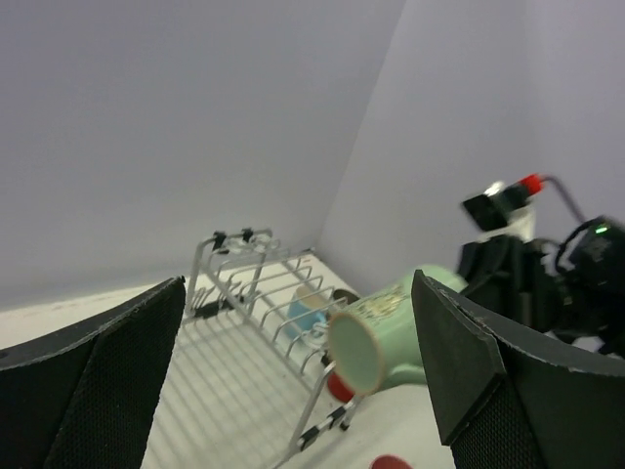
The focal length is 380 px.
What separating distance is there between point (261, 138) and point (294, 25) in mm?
242

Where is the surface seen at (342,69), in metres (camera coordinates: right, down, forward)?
(0.057, -0.407, 0.922)

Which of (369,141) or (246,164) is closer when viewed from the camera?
(246,164)

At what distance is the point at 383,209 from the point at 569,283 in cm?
72.1

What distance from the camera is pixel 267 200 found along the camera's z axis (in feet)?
3.260

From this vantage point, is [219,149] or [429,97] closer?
[219,149]

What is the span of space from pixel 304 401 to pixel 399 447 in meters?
0.190

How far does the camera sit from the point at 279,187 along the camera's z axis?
997 millimetres

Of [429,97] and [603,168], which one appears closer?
[603,168]

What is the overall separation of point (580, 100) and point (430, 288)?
80.2cm

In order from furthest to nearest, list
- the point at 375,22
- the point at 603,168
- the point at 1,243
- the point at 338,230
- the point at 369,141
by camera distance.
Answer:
the point at 338,230, the point at 369,141, the point at 375,22, the point at 603,168, the point at 1,243

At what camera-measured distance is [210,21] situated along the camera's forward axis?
0.661 metres

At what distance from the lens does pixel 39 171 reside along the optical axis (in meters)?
0.610

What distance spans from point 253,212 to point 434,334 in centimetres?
89.2

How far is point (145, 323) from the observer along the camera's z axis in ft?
0.364

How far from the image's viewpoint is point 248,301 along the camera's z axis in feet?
2.573

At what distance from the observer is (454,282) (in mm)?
340

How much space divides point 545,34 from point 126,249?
3.127 feet

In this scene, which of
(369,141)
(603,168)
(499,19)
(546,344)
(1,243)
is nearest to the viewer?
(546,344)

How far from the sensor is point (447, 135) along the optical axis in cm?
91.1

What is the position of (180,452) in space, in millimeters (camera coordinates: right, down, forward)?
(-202, 314, 551)

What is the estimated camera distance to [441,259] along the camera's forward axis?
952 mm

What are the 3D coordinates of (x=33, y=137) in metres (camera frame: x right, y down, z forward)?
(-0.440, -0.155, 0.581)
